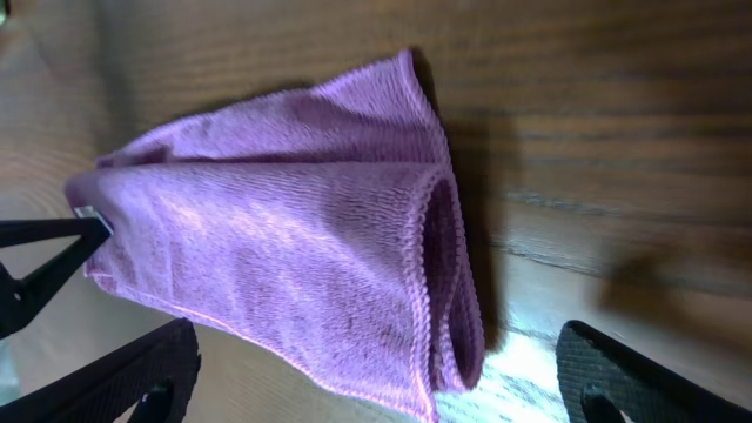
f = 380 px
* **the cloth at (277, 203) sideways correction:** 3.3 centimeters to the left
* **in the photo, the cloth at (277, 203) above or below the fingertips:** above
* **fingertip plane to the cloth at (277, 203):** 5.1 centimeters
